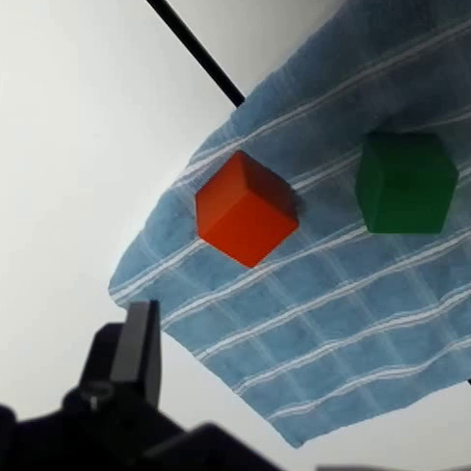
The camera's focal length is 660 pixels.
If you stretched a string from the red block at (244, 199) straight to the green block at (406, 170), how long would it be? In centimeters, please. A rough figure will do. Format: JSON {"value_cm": 10}
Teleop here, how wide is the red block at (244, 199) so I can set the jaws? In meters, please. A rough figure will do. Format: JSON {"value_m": 0.07}
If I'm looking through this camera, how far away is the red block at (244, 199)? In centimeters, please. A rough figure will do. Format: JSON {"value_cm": 42}
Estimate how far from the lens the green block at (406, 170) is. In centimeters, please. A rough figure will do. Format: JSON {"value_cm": 42}
